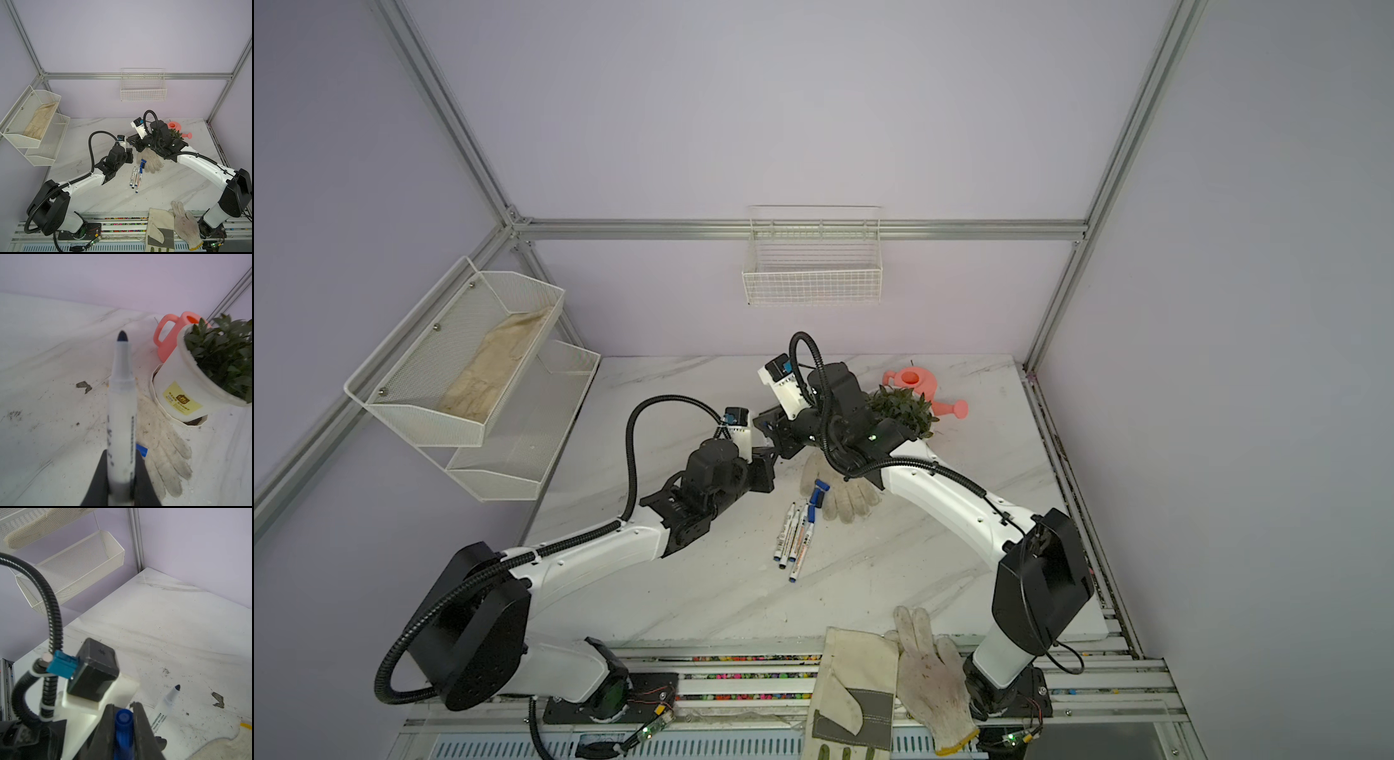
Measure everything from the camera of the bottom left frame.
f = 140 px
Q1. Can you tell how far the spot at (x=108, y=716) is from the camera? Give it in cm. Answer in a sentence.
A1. The range from the camera to the spot at (x=108, y=716) is 8.0cm.

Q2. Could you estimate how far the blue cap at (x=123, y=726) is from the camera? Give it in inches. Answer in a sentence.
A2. From the viewpoint of this photo, the blue cap at (x=123, y=726) is 2.9in away.

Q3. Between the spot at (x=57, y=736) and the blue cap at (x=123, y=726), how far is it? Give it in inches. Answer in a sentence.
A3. The straight-line distance between the blue cap at (x=123, y=726) and the spot at (x=57, y=736) is 3.6in.

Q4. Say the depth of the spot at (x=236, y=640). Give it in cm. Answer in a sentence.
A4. Looking through the camera, the spot at (x=236, y=640) is about 37.9cm away.

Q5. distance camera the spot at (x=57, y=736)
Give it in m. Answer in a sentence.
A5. Measured from the camera, the spot at (x=57, y=736) is 0.129m away.

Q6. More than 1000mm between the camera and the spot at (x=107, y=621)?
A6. no

